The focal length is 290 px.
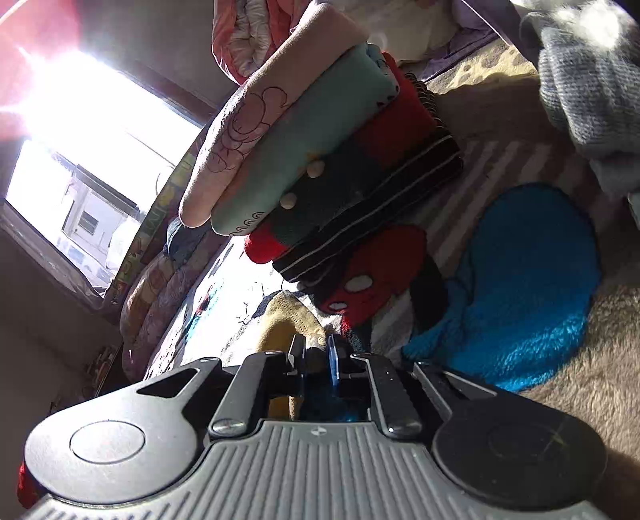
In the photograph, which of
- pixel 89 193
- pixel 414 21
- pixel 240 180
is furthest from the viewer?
pixel 89 193

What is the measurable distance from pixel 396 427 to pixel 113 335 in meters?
2.145

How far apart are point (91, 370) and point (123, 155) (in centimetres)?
152.1

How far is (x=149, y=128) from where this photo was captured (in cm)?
137.8

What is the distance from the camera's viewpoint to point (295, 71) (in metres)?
0.139

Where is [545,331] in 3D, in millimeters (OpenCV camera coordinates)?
(74, 20, 74)

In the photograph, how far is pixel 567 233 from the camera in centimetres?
8.2

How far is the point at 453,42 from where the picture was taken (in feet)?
0.899

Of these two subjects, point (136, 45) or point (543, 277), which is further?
point (136, 45)

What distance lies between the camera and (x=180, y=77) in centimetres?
125.7

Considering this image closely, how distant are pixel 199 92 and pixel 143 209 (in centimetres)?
76.3

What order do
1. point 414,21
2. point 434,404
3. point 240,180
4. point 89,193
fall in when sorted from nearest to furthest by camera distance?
point 434,404 → point 240,180 → point 414,21 → point 89,193

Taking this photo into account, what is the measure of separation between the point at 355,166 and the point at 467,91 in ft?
0.502

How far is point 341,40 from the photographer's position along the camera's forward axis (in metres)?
0.125

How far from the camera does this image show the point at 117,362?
155.1 centimetres

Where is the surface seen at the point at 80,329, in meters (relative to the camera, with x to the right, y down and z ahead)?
(-1.634, 0.415, 1.556)

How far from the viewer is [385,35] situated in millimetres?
310

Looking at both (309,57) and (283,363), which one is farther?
(309,57)

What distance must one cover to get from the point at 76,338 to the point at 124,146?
136.6cm

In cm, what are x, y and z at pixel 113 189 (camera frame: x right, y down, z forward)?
(-124.8, -49.4, 148.0)

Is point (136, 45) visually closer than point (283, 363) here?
No

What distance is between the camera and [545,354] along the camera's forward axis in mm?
71

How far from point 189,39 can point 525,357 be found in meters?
1.865
